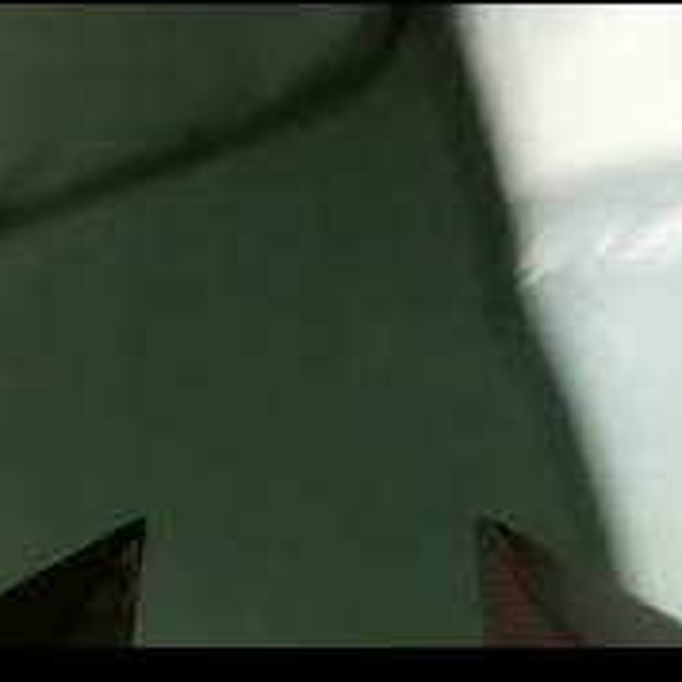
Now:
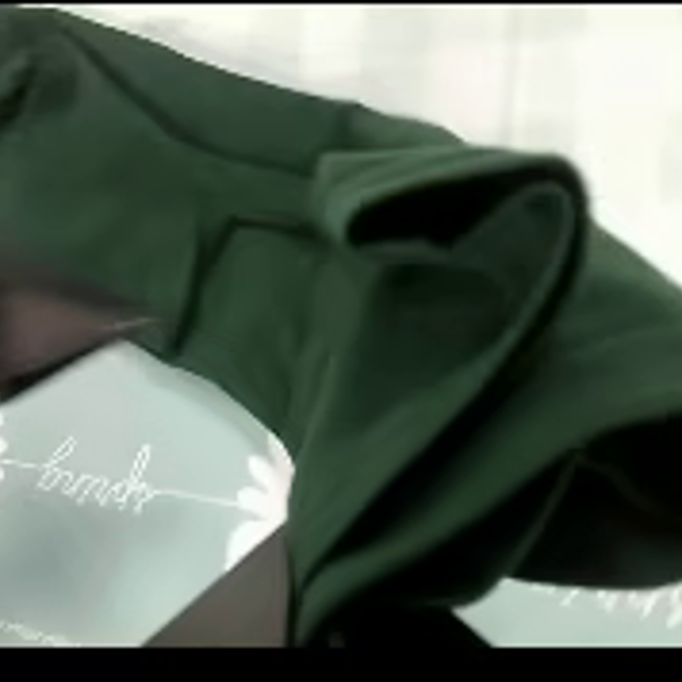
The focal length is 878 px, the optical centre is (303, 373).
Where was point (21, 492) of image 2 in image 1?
out of view
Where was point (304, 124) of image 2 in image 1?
out of view
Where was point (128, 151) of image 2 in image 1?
out of view
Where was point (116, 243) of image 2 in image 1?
out of view
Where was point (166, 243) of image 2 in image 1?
out of view
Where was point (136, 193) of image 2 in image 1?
out of view
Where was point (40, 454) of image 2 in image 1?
out of view
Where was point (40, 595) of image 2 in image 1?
out of view
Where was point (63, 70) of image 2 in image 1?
out of view
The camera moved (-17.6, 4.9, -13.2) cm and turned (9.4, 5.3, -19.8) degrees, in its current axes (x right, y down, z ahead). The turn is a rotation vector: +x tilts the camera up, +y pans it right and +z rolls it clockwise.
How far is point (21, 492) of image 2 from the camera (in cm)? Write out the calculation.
In image 1: out of view, so can't triangulate
Estimated depth ≈ 61.0 cm
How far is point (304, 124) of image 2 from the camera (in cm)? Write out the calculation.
In image 1: out of view, so can't triangulate
Estimated depth ≈ 47.6 cm
